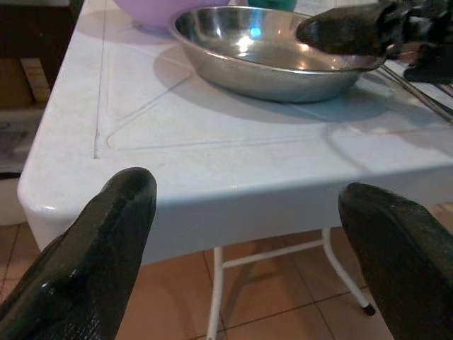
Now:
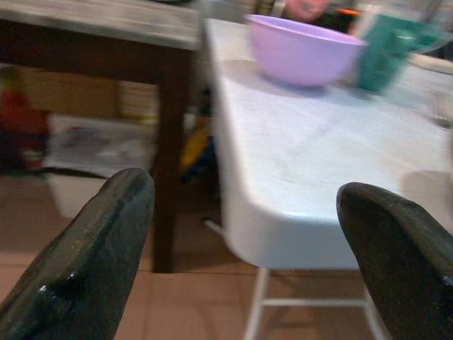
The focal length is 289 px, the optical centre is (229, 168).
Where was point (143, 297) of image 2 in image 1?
hidden
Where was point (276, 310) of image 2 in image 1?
[241, 268]
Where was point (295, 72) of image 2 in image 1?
[163, 12]
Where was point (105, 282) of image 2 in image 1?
on the gripper
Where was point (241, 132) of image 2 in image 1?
[65, 99]
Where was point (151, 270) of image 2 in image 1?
hidden
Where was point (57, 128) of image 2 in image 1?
out of view
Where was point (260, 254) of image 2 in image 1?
hidden
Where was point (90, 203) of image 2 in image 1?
on the gripper
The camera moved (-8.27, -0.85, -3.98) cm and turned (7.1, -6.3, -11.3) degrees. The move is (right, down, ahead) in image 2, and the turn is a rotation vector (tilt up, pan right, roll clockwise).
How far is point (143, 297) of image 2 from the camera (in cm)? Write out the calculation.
In image 1: hidden, so can't triangulate
Depth ≈ 84.1 cm
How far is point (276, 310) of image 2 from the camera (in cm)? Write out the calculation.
In image 1: (241, 268)
Lens distortion: small
Without the rotation = (241, 268) rotated by (-7.1, 6.3, 11.3) degrees = (250, 314)
Parallax in x = 250 − 276 = -26 px
Pixels from centre = 250 − 229 = 21 px
Depth = (focal length × move right − pixels from centre × move ahead) ÷ parallax = (289 × (-8.27) − 21 × (-3.98)) ÷ (-26) = (-2390.03 − (-83.58)) ÷ (-26) = -2306.45 ÷ (-26) = 88.7 cm
